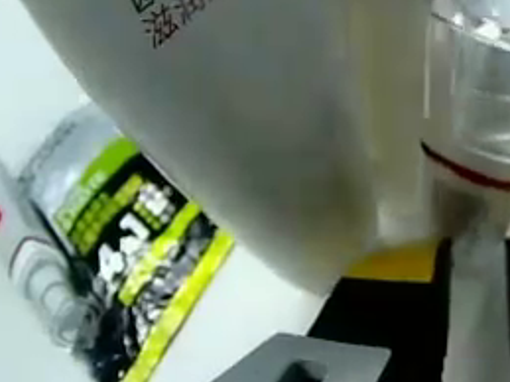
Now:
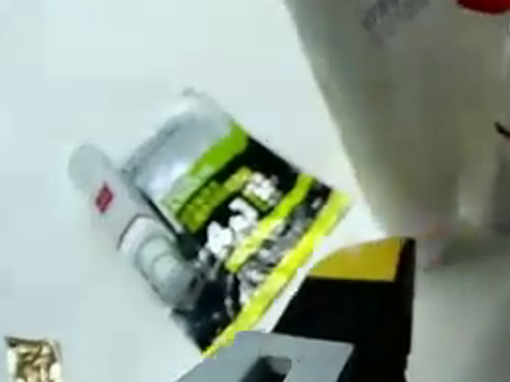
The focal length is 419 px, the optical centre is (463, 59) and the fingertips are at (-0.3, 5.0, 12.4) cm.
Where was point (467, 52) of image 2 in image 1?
[365, 31]
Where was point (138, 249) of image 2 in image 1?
[28, 277]
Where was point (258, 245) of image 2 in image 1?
[152, 272]
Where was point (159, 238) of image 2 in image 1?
[49, 264]
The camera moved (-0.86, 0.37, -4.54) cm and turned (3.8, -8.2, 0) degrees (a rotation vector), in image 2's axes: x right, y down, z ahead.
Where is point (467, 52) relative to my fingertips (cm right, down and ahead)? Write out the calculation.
Same point in image 1: (365, 31)
Lens distortion: small
Corrected for the turn = (365, 31) rotated by (-3.8, 8.2, 0) degrees = (427, 59)
Disparity in x = 427 - 467 = -40 px
Pixels from centre = 427 - 463 = -36 px
Depth = (focal length * move right - pixels from centre * move ahead) / disparity = (419 * (-0.86) - (-36) * (-4.54)) / (-40) = (-360.34 - 163.44) / (-40) = -523.78 / (-40) = 13.1 cm
Right of the camera = (x - centre x) * depth / focal length = (467 - 463) * 13.1 / 419 = 0.1 cm
Down from the camera = (y - centre y) * depth / focal length = (52 - 59) * 13.1 / 419 = -0.2 cm
Offset = (right, down, depth) - fingertips = (0.1, -0.2, 13.1) - (-0.3, 5.0, 12.4) = (0.4, -5.2, 0.7) cm
If I closed now, would that point be between the fingertips? no
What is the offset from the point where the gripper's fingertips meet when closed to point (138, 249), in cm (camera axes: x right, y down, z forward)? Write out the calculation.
Same point in image 1: (28, 277)
Lens distortion: too large to triangulate
Depth ~ 14.2 cm
Right of the camera ~ -15.8 cm
Down from the camera ~ 9.2 cm
Offset = (right, down, depth) - fingertips = (-15.8, 9.2, 14.2) - (-0.3, 5.0, 12.4) = (-15.5, 4.2, 1.8) cm
If I closed now, would that point be between the fingertips? no
